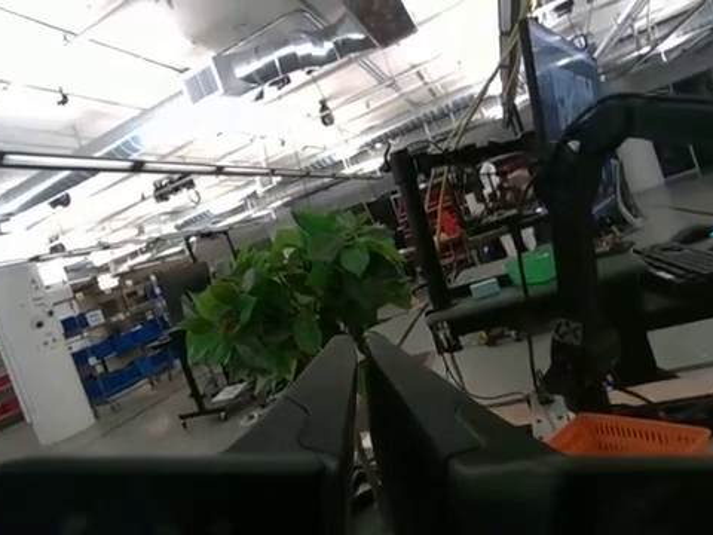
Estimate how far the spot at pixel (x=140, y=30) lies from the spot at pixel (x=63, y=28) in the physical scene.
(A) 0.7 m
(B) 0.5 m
(B)
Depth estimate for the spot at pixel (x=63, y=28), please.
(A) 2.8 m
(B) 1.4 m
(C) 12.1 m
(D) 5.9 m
(A)
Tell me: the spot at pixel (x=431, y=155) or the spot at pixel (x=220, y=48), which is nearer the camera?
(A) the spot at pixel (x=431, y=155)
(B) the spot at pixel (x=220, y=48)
(A)
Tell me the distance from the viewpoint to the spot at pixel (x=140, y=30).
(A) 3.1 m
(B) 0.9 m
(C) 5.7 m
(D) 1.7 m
(A)
